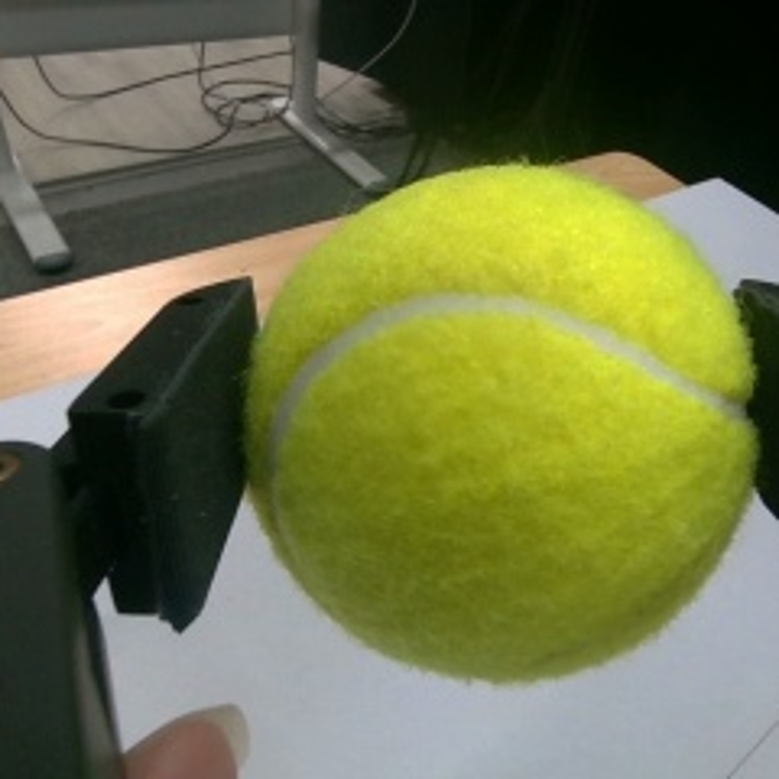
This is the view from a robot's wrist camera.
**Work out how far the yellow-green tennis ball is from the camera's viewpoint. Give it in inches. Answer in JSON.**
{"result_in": 3.2}

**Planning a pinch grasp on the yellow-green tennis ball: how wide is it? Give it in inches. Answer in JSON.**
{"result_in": 2.6}

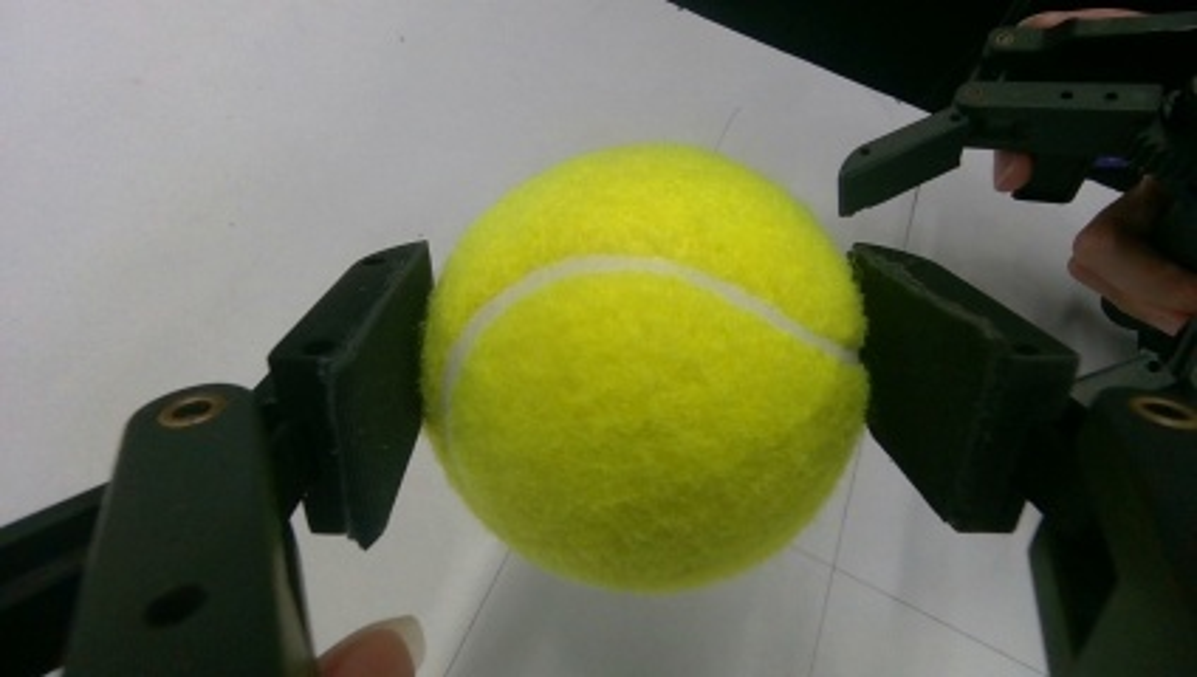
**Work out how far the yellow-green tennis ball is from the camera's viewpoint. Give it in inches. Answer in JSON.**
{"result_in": 3.2}

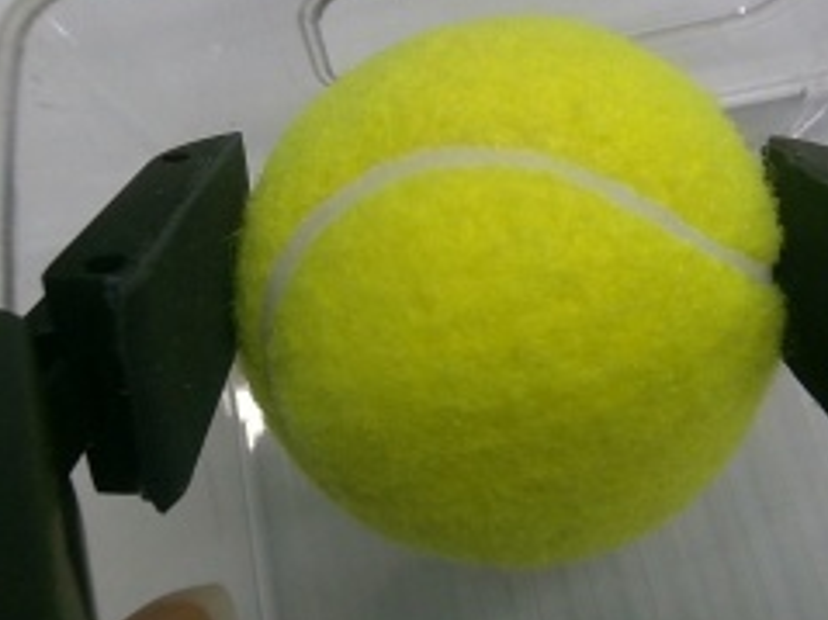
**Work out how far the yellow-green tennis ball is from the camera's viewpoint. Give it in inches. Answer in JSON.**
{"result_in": 3.2}

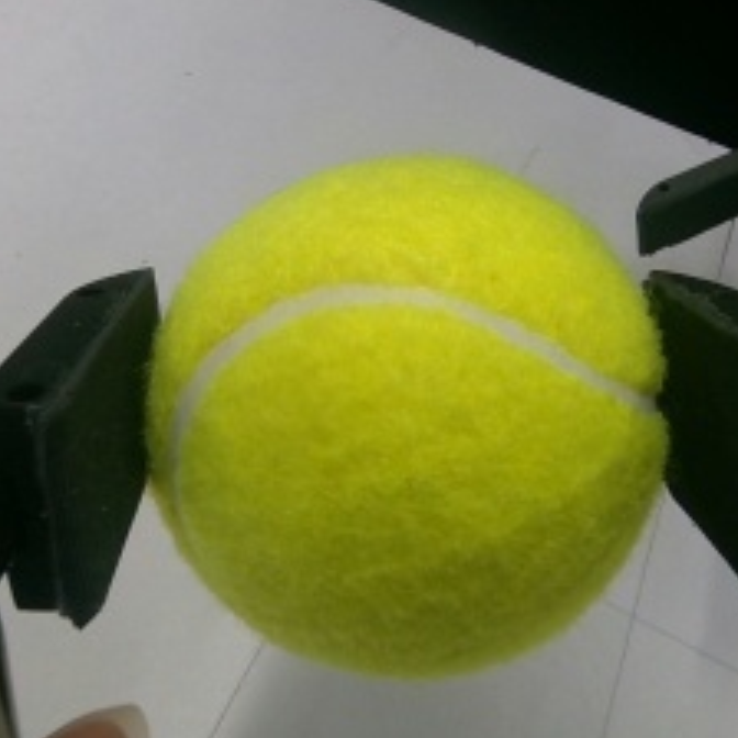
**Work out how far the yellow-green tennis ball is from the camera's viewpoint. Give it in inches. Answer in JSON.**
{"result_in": 3.2}

